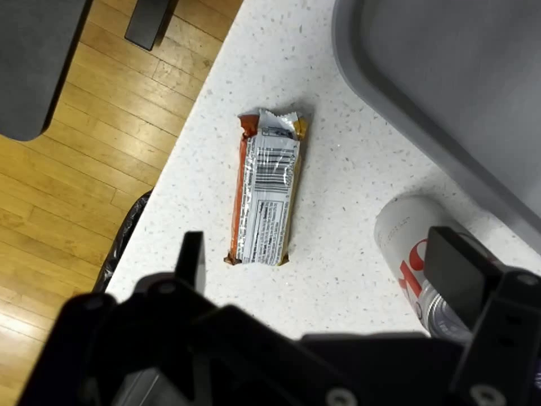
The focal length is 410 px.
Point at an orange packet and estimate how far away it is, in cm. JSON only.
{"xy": [266, 192], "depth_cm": 28.4}
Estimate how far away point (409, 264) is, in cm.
25.4
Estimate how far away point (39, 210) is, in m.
1.300
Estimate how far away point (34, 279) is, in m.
1.411
